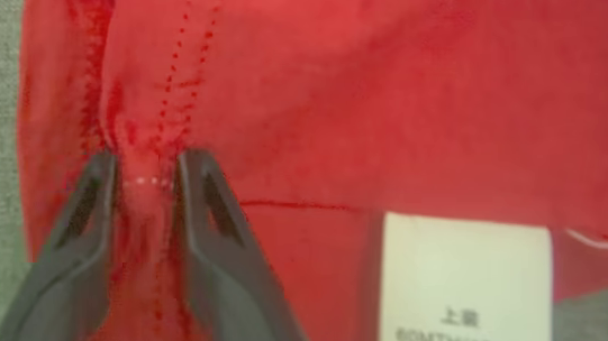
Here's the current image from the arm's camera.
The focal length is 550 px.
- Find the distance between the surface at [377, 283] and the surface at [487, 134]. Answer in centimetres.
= 3.9
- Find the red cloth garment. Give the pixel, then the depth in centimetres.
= [432, 6], 12.2 centimetres
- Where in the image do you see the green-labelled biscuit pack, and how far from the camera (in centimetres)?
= No green-labelled biscuit pack visible.
